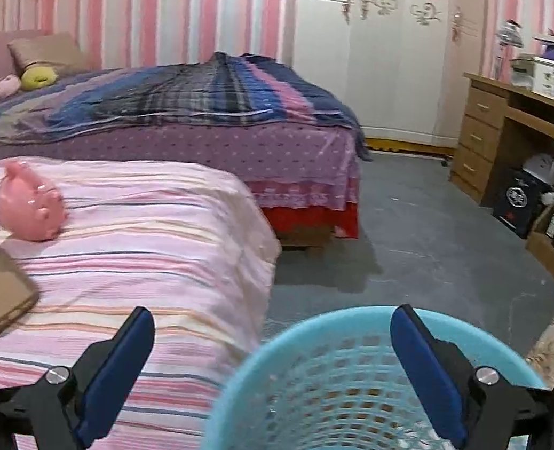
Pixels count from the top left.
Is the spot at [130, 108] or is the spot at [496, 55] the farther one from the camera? The spot at [496, 55].
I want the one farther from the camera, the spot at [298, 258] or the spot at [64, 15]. The spot at [64, 15].
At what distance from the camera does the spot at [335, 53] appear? Approx. 2.01m.
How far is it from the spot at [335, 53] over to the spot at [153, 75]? Approx. 1.23m.
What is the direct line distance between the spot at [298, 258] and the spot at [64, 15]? Approx. 2.96m.
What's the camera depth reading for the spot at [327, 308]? Approx. 0.94m.
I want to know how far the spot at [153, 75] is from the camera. Approx. 1.52m.
